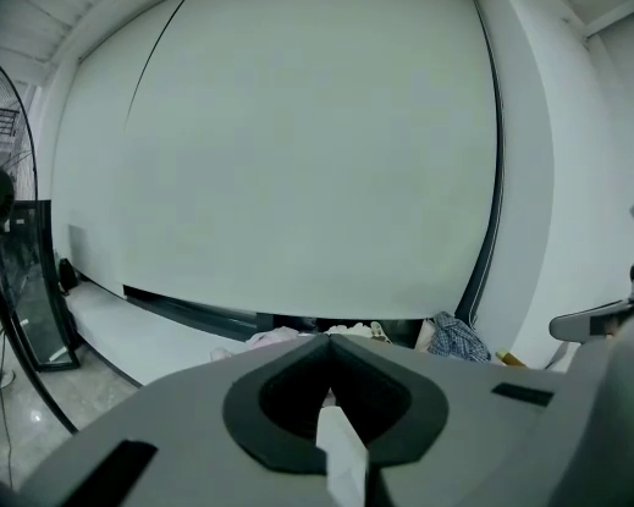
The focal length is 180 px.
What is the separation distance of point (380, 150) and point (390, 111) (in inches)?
6.08

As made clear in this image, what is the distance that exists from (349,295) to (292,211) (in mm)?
374

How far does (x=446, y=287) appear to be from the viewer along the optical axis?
688 mm

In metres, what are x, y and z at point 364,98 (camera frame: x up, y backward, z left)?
(0.533, -0.498, -0.157)

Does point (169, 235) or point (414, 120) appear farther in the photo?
point (169, 235)

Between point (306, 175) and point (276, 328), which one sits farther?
point (276, 328)

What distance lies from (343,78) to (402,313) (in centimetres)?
94.0

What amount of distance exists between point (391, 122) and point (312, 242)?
0.506m

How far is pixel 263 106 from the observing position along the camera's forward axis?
51.5cm

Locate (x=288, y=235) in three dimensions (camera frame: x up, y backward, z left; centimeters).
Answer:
(6.3, -62.3, 9.7)

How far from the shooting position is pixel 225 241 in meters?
0.628

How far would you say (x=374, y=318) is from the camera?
71.8 centimetres

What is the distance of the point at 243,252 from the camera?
25.11 inches

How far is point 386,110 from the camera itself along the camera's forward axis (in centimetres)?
50.5

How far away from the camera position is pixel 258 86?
496mm

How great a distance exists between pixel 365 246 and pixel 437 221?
30.0 centimetres

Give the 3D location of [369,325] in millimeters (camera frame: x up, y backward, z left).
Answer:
(-305, -725, -217)

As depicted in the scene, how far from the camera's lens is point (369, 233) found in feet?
2.037

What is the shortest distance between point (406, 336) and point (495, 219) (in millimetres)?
724

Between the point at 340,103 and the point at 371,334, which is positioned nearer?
the point at 340,103

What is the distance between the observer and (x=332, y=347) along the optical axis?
10.1cm
